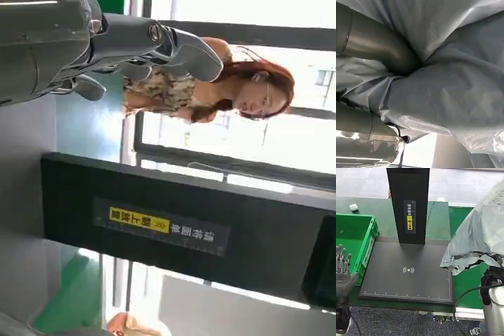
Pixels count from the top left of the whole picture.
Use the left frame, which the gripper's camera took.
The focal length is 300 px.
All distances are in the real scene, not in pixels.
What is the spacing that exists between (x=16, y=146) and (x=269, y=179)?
2.117m

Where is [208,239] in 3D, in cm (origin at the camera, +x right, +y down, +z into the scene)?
(5.5, 9.7, 41.2)

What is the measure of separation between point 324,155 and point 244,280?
2017mm

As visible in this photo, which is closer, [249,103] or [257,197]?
[257,197]

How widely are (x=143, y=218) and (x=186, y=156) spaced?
200.2 centimetres

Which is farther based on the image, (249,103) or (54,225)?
(249,103)

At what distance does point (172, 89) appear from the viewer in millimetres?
1123

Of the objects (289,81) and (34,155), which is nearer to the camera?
(34,155)

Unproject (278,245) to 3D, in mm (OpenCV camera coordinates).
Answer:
(140, 98, 389)

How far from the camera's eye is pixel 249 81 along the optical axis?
1064mm

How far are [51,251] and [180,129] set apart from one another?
1.976 m

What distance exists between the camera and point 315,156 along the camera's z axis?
7.146 feet

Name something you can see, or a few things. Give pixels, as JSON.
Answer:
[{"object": "person", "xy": [208, 84]}]

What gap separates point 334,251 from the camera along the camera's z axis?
373 mm

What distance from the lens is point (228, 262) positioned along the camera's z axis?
1.361 feet

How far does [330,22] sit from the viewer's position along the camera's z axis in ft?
6.440

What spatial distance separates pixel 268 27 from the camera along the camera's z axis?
81.03 inches

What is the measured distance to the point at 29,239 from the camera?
0.439m
